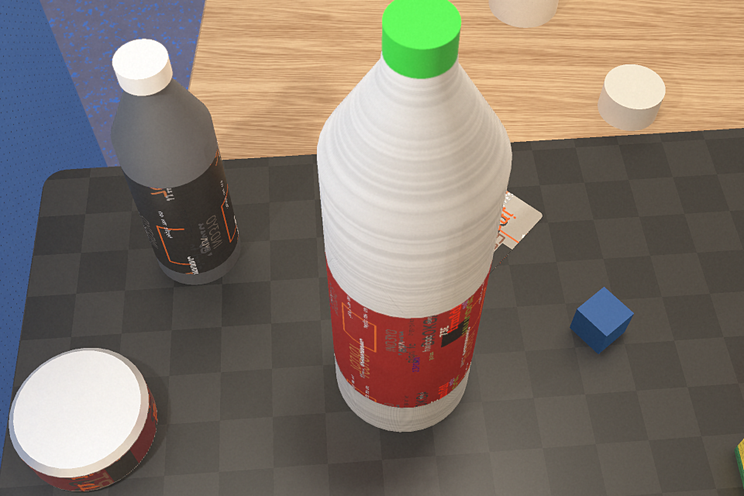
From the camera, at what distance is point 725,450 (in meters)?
0.572

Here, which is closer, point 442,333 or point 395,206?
point 395,206

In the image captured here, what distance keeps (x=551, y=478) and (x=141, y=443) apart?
25.5 centimetres

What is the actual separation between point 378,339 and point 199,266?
0.629ft

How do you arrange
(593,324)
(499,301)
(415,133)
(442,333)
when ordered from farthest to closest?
(499,301) > (593,324) > (442,333) > (415,133)

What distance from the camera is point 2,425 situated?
93.3cm

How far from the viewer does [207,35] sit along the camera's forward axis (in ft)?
2.537

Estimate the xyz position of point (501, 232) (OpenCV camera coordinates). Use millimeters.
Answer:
(95, -11, 661)

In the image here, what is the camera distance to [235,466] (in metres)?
0.568

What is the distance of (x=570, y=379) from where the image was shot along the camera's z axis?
1.965 ft

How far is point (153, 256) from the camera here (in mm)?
652

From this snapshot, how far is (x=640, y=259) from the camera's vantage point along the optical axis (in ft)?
2.130

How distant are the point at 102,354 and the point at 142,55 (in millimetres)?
195

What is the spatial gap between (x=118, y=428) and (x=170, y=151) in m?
0.171

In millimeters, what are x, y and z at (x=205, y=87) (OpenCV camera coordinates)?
(-136, -131, 741)

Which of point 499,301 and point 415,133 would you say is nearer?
point 415,133

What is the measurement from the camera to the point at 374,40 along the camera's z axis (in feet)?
2.523
